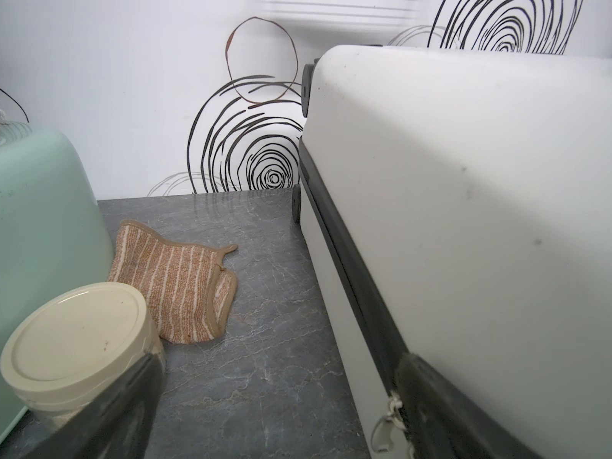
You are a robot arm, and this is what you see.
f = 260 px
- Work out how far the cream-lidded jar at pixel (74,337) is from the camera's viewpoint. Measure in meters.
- 0.152 m.
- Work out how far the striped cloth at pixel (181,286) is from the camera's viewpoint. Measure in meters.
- 0.264 m.
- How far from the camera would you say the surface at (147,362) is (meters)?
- 0.084 m.
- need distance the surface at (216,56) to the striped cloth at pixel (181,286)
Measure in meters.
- 0.336 m.
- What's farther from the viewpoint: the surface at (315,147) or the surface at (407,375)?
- The surface at (315,147).
